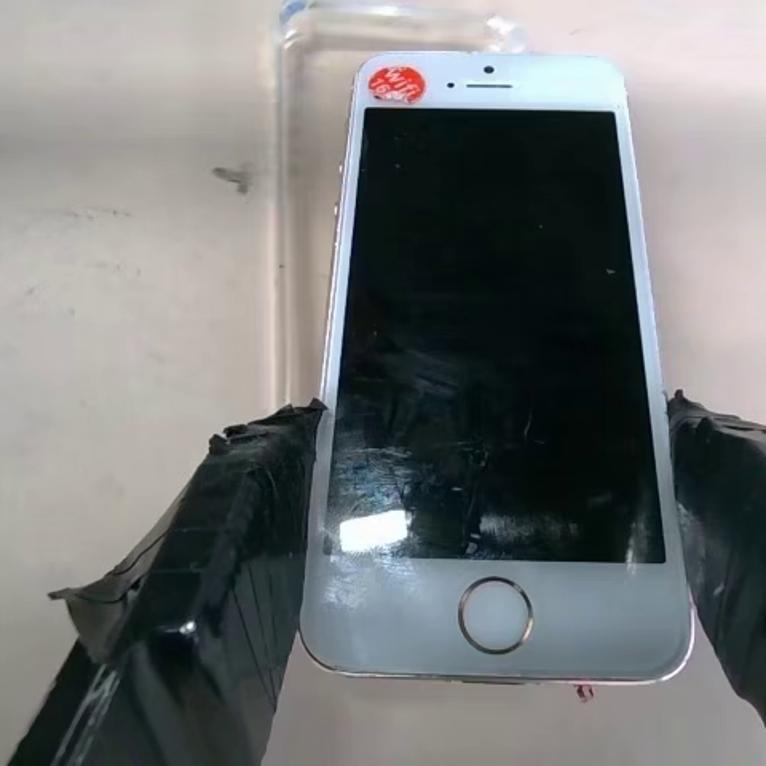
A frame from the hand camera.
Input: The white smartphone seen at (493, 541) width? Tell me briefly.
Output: roughly 5.5 centimetres
